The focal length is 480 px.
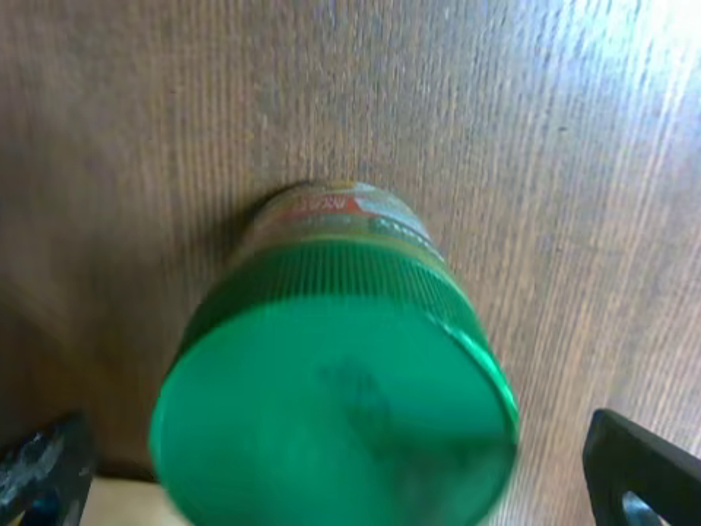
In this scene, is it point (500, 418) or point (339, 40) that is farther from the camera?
point (339, 40)

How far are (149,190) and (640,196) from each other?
15.8 centimetres

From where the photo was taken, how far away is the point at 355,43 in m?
0.134

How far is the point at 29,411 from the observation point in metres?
0.180

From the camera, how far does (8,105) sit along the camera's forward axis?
13.7 cm

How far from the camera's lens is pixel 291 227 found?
0.335ft

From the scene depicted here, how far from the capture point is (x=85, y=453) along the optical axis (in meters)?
0.083

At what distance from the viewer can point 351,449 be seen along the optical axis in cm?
8.4

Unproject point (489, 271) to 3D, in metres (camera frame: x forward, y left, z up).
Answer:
(0.163, -0.048, -0.003)

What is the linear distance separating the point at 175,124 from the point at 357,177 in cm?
5.7

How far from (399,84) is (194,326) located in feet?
0.314

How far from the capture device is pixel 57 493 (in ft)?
0.259

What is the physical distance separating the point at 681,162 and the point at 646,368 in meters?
0.079

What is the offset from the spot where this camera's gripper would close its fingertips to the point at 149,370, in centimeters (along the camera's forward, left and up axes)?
(7.9, 7.3, -0.5)

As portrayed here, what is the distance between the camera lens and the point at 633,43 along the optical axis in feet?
0.449

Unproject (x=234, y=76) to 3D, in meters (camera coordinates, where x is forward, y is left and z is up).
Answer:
(0.137, 0.034, 0.054)

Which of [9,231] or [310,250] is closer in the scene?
[310,250]

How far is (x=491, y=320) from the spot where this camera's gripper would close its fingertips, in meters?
0.093

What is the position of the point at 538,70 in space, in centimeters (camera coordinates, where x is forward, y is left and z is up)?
(13.9, -5.5, 5.6)

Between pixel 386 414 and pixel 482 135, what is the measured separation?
0.321 ft

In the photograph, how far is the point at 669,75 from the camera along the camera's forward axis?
140mm

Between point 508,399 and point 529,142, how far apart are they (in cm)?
9.4

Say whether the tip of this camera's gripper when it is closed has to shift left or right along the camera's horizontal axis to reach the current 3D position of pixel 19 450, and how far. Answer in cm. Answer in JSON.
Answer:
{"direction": "left", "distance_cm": 4.9}

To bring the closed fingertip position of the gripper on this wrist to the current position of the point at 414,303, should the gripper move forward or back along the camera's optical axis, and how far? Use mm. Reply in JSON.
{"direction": "back", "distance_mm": 20}
